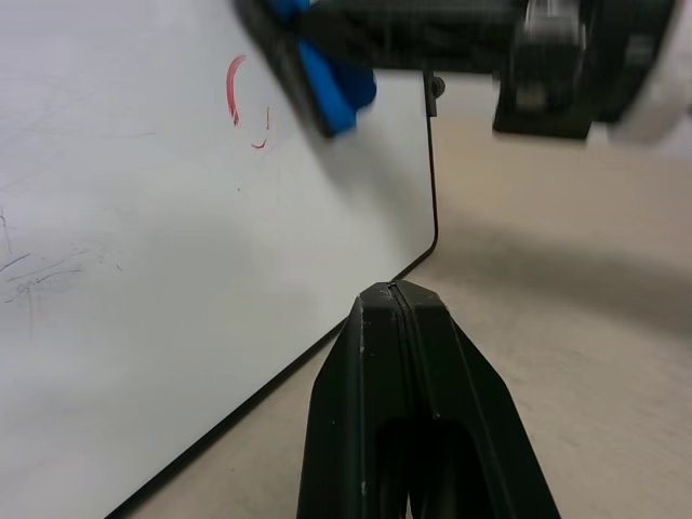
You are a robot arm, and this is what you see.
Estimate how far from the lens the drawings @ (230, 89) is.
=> 15.1 cm
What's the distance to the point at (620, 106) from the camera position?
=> 12.2 cm
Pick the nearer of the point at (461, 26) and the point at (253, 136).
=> the point at (461, 26)
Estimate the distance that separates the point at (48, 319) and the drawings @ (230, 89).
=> 9.4 cm
